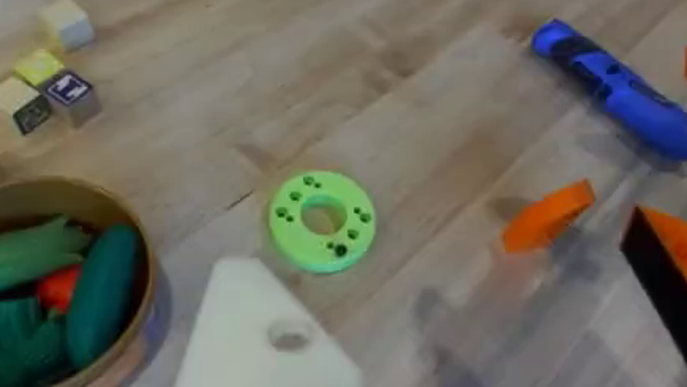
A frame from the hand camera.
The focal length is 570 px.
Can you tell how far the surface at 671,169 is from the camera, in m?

Approximately 0.582 m.

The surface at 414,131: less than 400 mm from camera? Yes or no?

No.

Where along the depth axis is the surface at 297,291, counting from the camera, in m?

Approximately 0.457 m.

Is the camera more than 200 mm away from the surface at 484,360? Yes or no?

Yes.

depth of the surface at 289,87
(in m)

Approximately 0.562 m.

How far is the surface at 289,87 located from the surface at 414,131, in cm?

Approximately 12.9 cm.

